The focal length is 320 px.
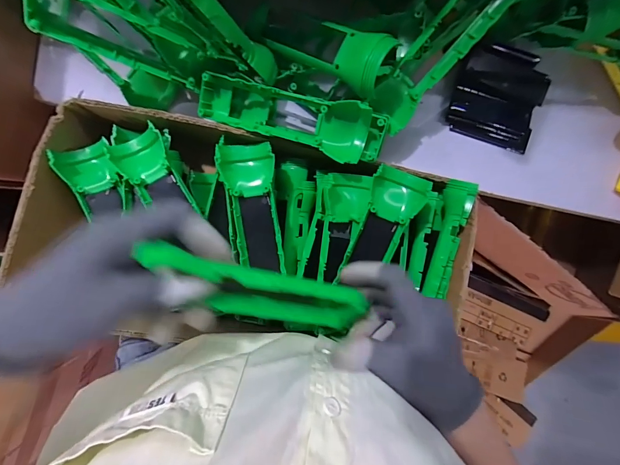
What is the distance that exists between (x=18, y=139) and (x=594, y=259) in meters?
0.775

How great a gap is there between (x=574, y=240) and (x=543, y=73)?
1.154 ft

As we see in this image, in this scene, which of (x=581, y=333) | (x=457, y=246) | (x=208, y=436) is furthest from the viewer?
(x=581, y=333)

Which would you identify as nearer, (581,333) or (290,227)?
(290,227)

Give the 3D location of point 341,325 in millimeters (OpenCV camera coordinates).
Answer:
(26, 77, 270)

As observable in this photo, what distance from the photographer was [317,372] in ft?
0.737

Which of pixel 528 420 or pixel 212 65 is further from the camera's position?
pixel 528 420

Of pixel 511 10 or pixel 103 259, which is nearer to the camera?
pixel 103 259

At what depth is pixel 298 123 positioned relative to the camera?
359 mm

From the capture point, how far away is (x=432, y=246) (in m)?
0.333

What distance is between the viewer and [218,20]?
262 millimetres

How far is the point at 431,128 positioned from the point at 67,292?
1.165 ft

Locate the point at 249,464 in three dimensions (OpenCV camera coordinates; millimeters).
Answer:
(-30, 113, 158)

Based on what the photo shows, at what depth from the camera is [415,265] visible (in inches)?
13.52

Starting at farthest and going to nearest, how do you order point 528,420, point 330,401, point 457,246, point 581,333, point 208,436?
1. point 581,333
2. point 528,420
3. point 457,246
4. point 330,401
5. point 208,436

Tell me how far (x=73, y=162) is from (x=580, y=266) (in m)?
0.726

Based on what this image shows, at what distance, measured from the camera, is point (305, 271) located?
0.328m

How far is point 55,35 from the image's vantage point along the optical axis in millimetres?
256

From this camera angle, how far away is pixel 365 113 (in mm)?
288

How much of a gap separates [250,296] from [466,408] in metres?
0.178

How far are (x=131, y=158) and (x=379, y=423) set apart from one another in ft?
1.013

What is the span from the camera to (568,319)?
2.969ft

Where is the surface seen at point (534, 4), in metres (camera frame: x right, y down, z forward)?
(0.226, -0.230, 0.327)
